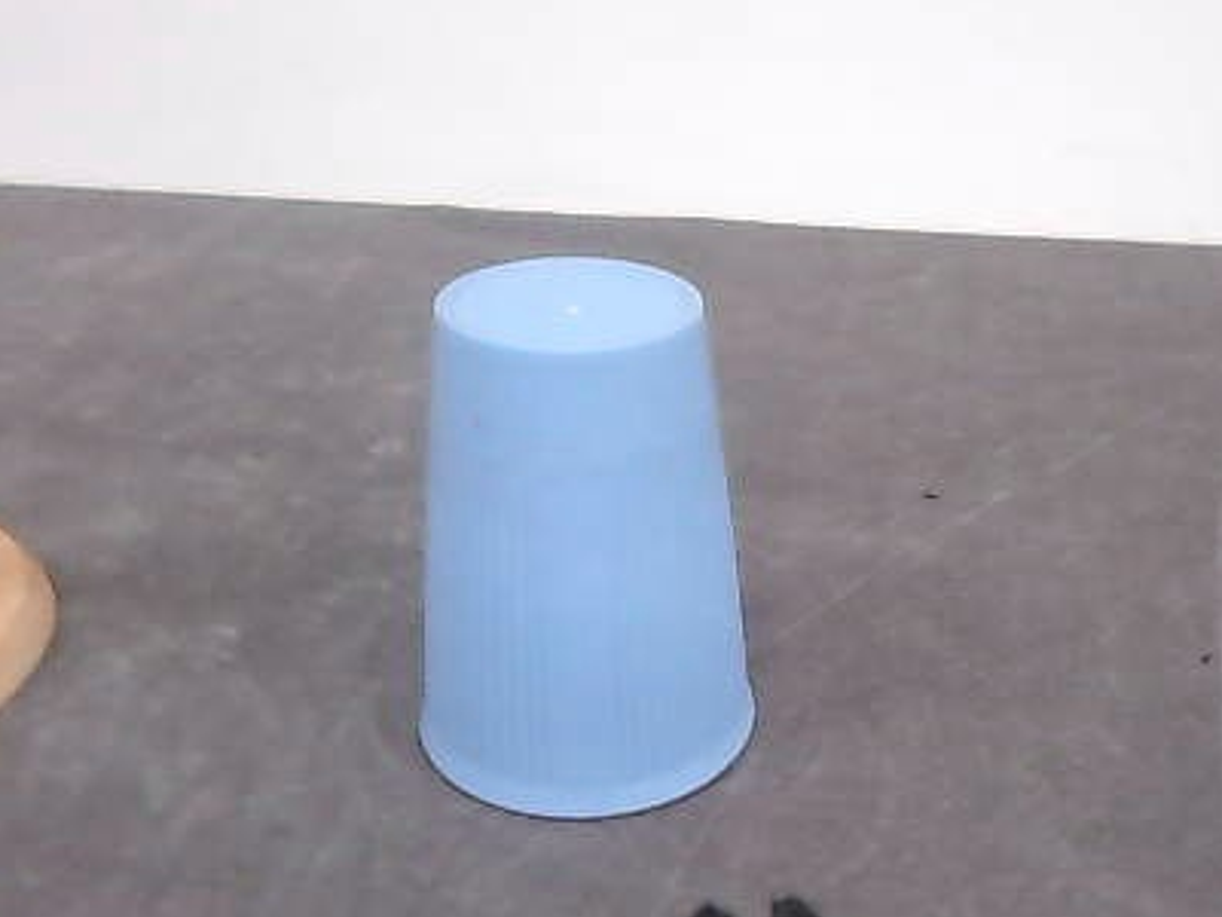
I'm about to grab the cup near (585, 622). How wide is it (millimetres)?
About 68 millimeters
Give the true size of the cup near (585, 622) along its longest axis. Use millimetres.
About 125 millimeters
